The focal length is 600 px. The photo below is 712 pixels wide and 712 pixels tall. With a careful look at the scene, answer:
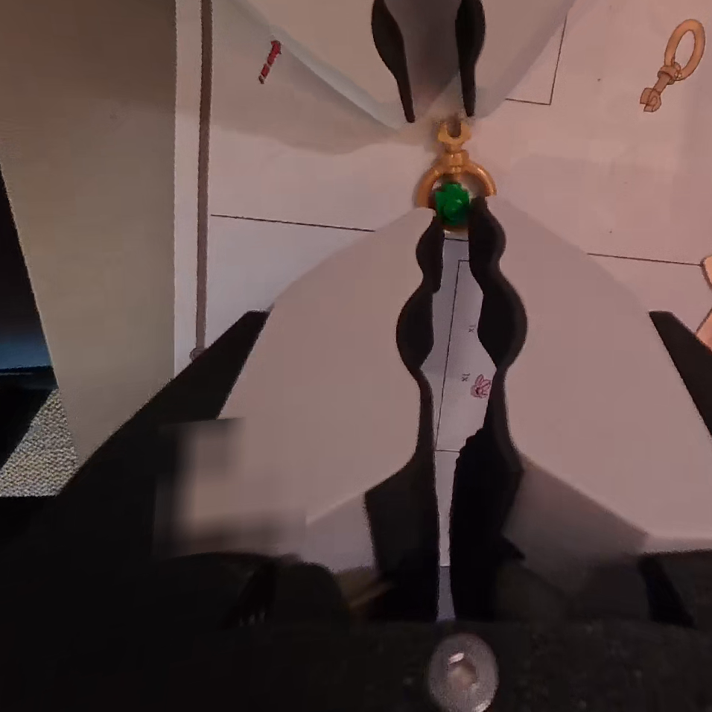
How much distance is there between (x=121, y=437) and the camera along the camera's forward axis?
0.273 feet

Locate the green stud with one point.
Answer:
(450, 201)

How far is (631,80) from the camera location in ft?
0.41

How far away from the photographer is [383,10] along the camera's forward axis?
0.343 feet

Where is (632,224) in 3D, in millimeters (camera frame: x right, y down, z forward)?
(71, -33, 139)

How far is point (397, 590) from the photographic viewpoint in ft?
0.60

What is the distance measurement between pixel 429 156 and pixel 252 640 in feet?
0.36

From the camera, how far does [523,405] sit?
0.254ft

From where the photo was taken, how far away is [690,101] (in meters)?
0.12

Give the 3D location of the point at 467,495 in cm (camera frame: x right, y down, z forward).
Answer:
(3.3, 3.7, 17.2)

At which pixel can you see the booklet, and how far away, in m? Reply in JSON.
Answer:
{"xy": [642, 179], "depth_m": 0.134}

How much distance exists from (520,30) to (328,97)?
5.1 centimetres

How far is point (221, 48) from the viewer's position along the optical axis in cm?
13.3

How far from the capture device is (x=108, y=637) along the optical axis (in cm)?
6.5
